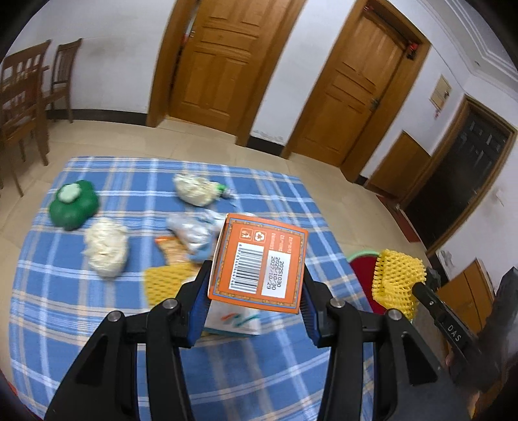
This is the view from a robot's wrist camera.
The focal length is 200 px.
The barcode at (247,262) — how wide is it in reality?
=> 0.013 metres
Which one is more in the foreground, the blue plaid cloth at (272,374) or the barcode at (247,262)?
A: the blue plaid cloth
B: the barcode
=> B
